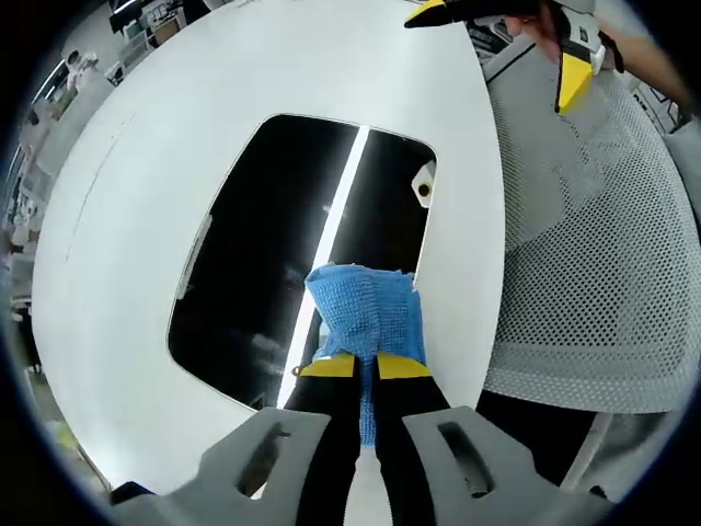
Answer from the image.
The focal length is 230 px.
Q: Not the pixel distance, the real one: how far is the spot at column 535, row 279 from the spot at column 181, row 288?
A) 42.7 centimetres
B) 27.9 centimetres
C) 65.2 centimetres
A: B)
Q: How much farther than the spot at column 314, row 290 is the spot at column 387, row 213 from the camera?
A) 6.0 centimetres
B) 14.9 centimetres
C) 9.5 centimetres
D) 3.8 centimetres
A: D)
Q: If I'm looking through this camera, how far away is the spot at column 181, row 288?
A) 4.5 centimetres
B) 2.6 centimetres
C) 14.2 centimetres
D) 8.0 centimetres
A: C)
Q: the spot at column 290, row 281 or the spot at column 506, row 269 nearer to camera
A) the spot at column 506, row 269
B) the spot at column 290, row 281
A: B)
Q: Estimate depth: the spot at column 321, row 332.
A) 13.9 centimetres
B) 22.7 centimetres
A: A)
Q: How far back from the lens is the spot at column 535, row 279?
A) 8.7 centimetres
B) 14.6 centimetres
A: B)
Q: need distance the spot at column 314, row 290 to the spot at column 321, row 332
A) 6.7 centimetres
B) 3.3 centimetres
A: B)
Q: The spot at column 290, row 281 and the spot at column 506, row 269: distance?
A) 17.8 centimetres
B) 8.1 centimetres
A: A)
